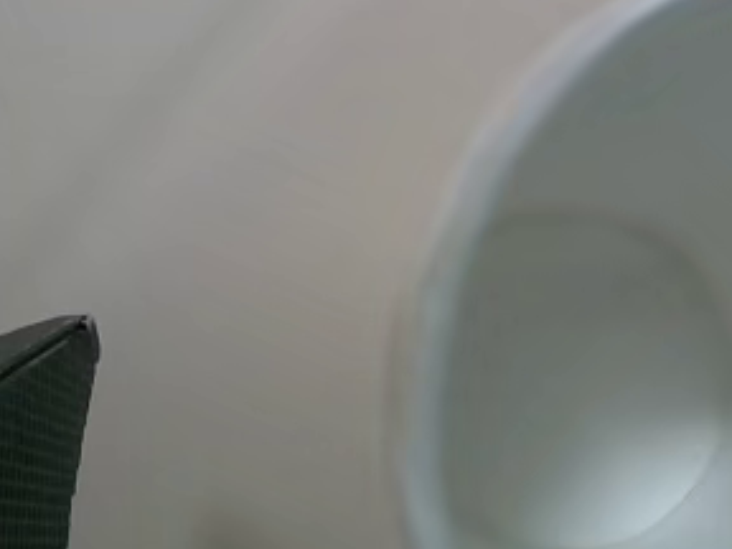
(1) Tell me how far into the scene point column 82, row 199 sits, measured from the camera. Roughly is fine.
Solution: It's about 6 in away.
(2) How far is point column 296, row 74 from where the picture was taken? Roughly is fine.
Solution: I'd say 6 in.
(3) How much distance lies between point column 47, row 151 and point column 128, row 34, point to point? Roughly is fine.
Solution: I'd say 1 in.
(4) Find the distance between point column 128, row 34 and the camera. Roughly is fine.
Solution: I'd say 6 in.
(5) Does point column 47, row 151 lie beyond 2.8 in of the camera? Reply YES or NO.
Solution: YES
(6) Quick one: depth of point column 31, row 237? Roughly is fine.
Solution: 6 in, roughly.
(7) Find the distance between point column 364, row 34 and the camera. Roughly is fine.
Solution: Looks like 6 in.
